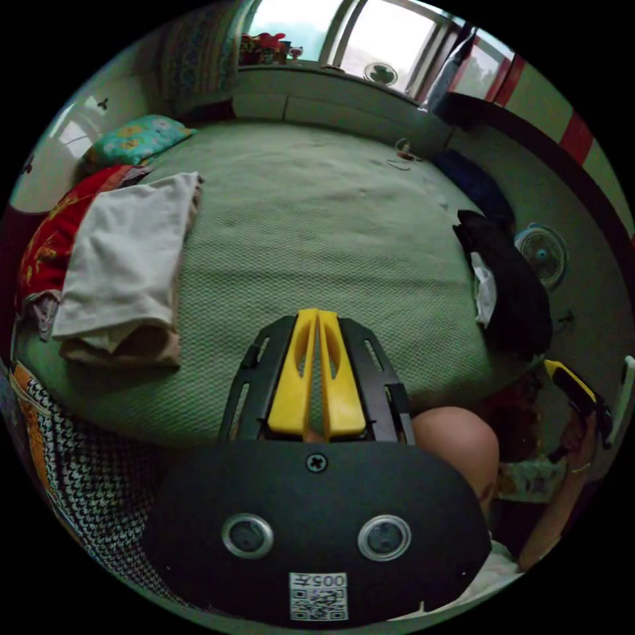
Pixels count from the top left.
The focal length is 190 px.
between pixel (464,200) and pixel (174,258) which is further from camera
pixel (464,200)
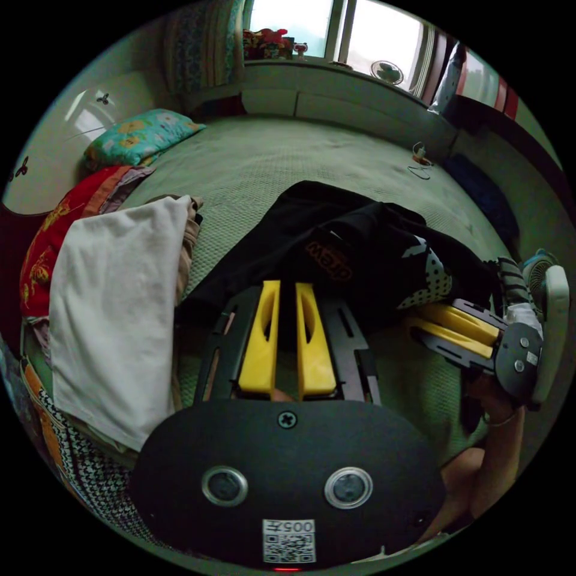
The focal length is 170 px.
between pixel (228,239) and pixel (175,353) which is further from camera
pixel (228,239)
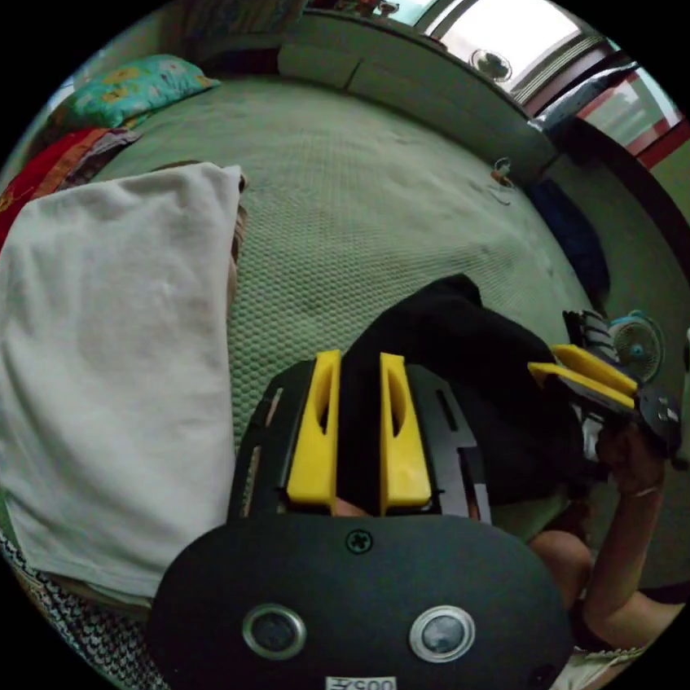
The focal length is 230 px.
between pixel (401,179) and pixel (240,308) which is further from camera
pixel (401,179)
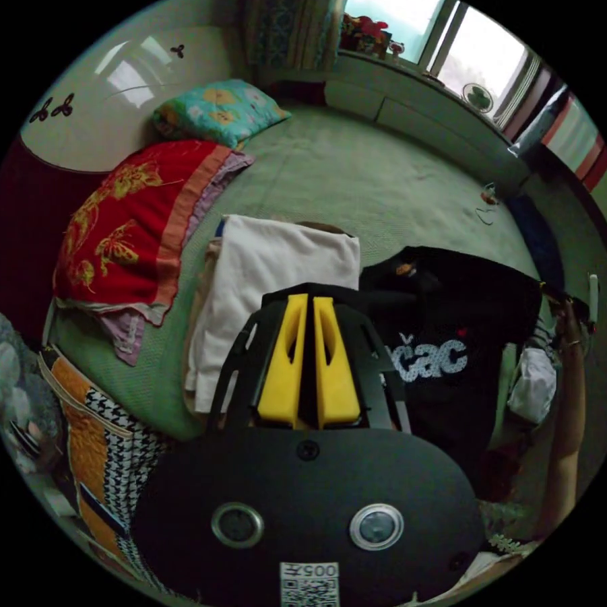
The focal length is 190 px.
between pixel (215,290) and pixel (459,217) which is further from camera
pixel (459,217)
